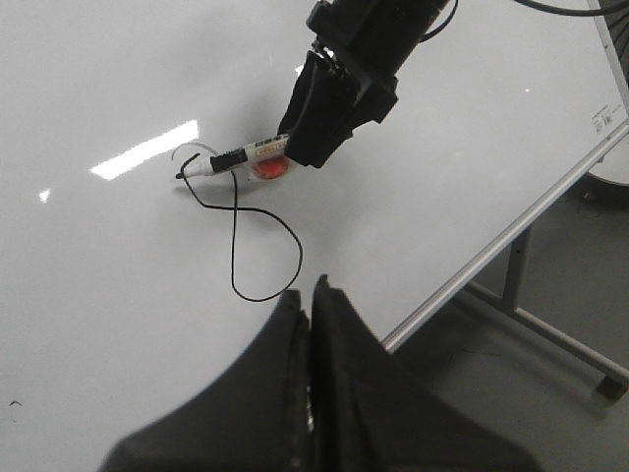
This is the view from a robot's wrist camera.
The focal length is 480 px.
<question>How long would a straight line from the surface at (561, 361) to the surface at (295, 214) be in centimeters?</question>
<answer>115.3 cm.</answer>
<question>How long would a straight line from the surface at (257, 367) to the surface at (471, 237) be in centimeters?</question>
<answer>49.6 cm.</answer>
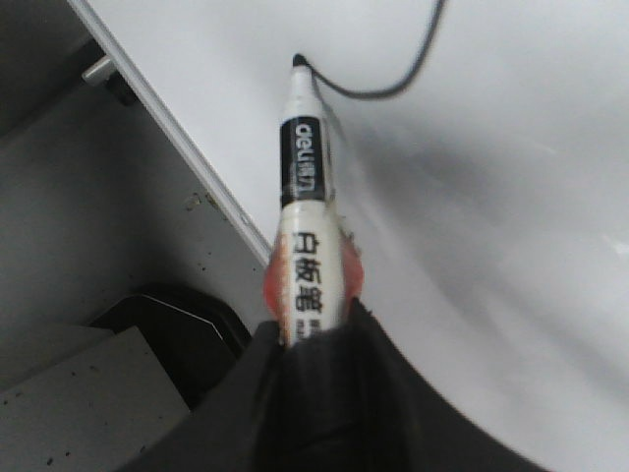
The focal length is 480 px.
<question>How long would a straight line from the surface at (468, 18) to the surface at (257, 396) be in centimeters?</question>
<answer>9.1 cm.</answer>
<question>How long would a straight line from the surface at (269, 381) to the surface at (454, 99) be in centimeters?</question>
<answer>8.1 cm.</answer>
